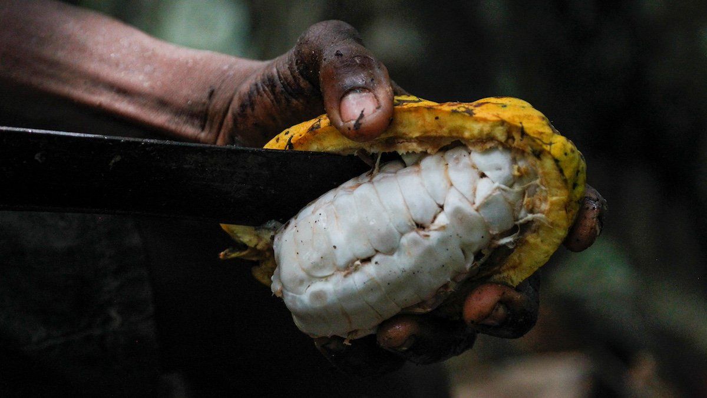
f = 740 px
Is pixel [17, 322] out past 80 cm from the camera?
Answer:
no
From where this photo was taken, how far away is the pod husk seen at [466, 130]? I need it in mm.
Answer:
Depth: 364 mm.
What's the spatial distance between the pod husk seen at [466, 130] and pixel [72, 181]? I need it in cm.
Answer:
Straight line: 20.0 cm.
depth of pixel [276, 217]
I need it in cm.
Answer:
About 42.1 cm from the camera.
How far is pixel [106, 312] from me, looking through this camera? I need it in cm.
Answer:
Around 54.6 cm.
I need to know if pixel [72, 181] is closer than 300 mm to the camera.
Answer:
no
